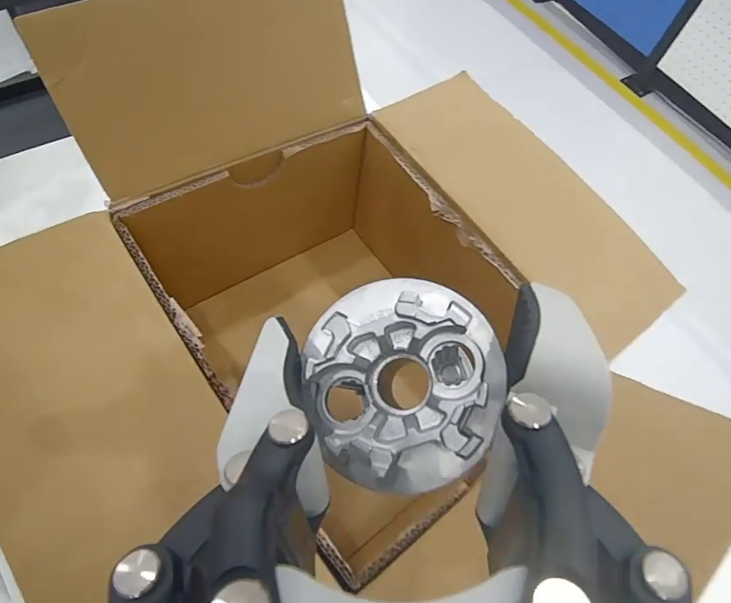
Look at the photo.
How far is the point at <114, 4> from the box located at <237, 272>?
9.5 inches
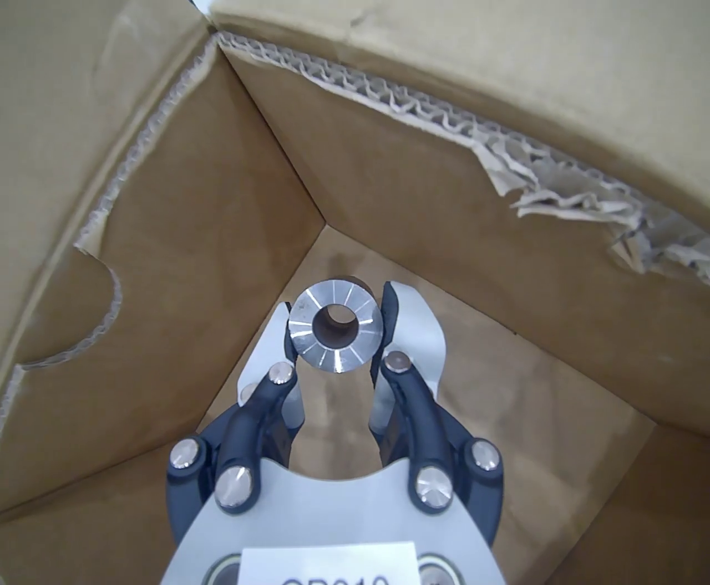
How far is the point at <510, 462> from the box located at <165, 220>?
9.8 inches
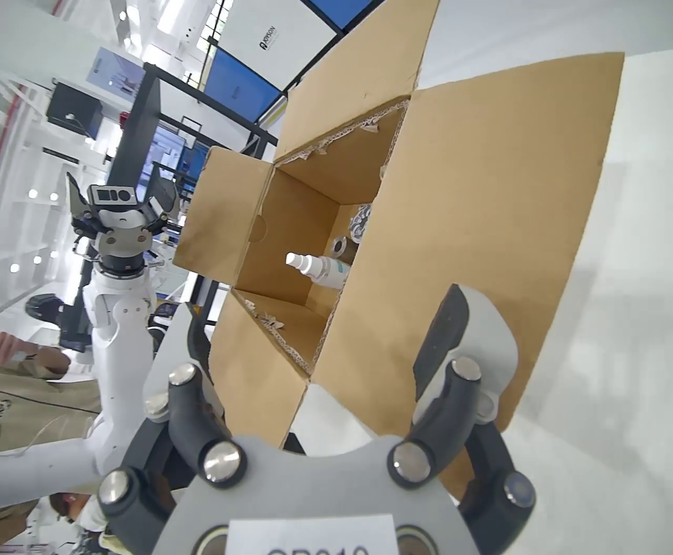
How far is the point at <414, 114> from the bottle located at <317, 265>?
7.7 inches
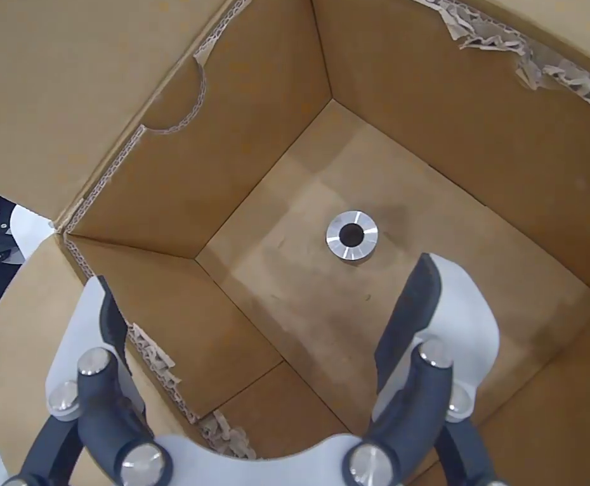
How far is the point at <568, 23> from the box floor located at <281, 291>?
10.0 inches
